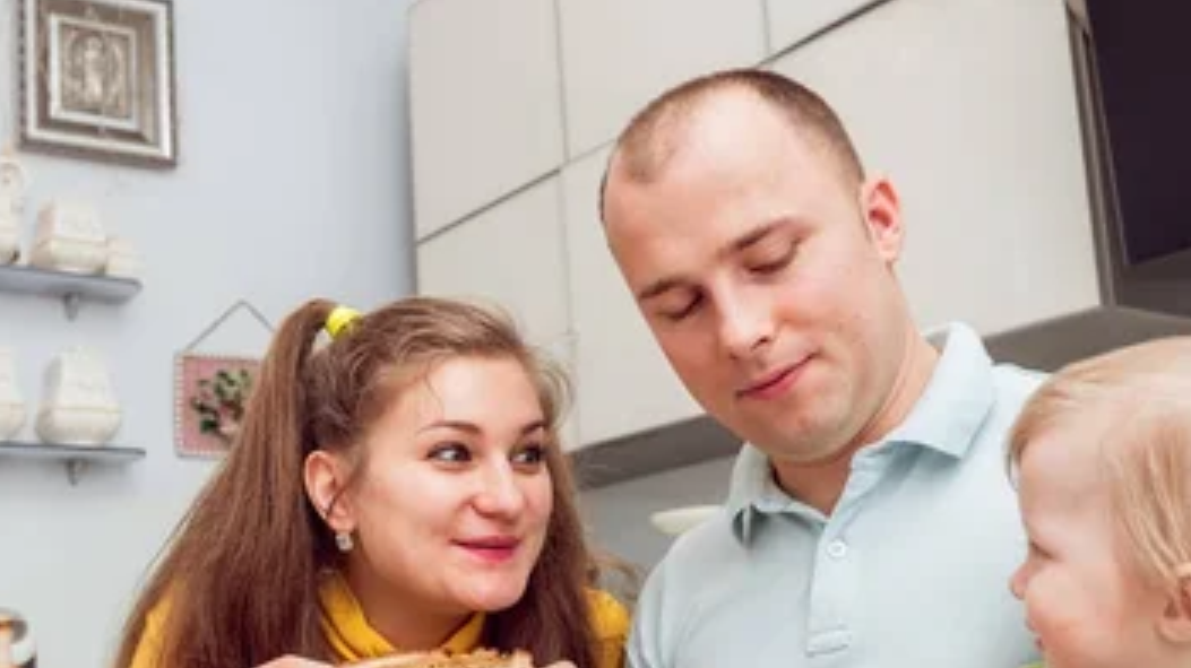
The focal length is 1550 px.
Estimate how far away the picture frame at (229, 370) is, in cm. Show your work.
Edges: (239, 299), (183, 458)
Actual size ≈ 39.1 cm
Size in pixels = sqrt((239 - 183)^2 + (458 - 299)^2) = 169 px
Distance from the camera = focal length * actual size / size in pixels = 1550 * 39.1 / 169 = 358.6 cm
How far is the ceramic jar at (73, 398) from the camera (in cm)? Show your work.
Edges: (78, 349), (78, 447)
Actual size ≈ 20.7 cm
Size in pixels = 447 - 349 = 98 px
Distance from the camera = focal length * actual size / size in pixels = 1550 * 20.7 / 98 = 327.4 cm
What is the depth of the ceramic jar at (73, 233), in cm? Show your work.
Edges: (31, 241), (109, 241)
Actual size ≈ 16.6 cm
Size in pixels = 109 - 31 = 78 px
Distance from the camera = focal length * actual size / size in pixels = 1550 * 16.6 / 78 = 329.9 cm
